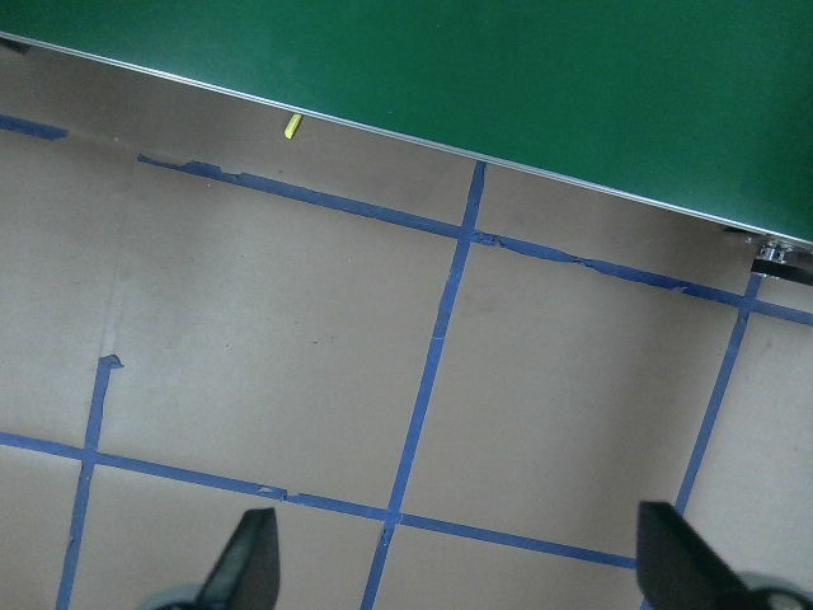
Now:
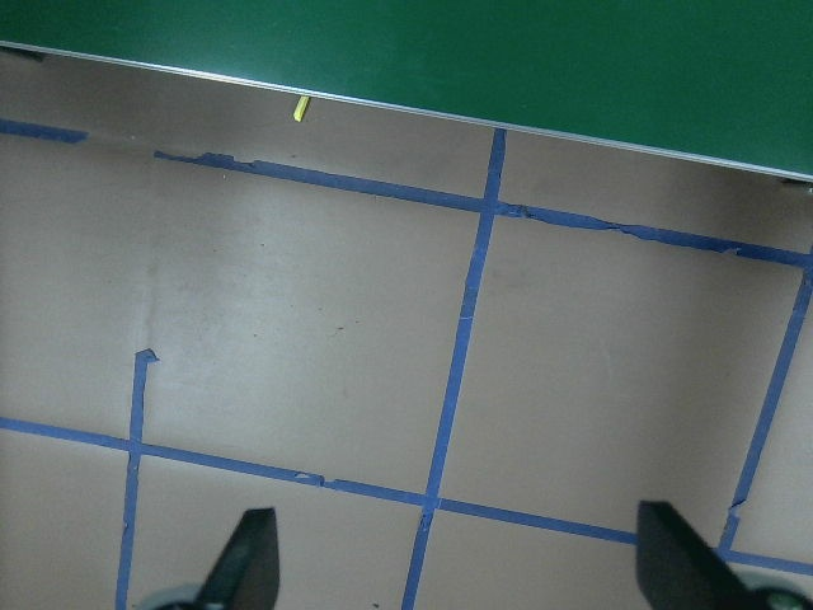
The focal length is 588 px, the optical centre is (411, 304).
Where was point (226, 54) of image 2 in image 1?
[232, 68]
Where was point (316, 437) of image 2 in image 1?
[282, 450]
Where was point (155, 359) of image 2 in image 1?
[120, 365]
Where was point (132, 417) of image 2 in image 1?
[89, 425]
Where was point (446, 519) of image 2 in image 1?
[406, 534]
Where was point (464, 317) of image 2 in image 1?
[436, 337]
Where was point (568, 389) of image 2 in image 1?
[529, 410]
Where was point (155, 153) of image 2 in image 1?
[138, 156]
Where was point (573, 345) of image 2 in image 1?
[536, 368]
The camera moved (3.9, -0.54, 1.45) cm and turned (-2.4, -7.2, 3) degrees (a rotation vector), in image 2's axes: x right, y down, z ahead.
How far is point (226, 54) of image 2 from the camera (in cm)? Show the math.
Match in image 1: (232, 68)
Lens distortion: small
With the camera's turn undone = (232, 68) rotated by (2.4, 7.2, -3) degrees = (295, 54)
Shift in x = 295 − 226 = 69 px
Pixels from centre = 295 − 411 = -116 px
Depth = (focal length × move right − pixels from centre × move ahead) / shift = (588 × 3.9 − (-116) × 1.45) / 69 = (2293.2 − (-168.2)) / 69 = 2461.4 / 69 = 35.7 cm
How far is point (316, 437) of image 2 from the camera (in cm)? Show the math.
Match in image 1: (282, 450)
Lens distortion: small
With the camera's turn undone = (282, 450) rotated by (2.4, 7.2, -3) degrees = (365, 426)
Shift in x = 365 − 316 = 49 px
Pixels from centre = 365 − 411 = -46 px
Depth = (focal length × move right − pixels from centre × move ahead) / shift = (588 × 3.9 − (-46) × 1.45) / 49 = (2293.2 − (-66.7)) / 49 = 2359.9 / 49 = 48.2 cm
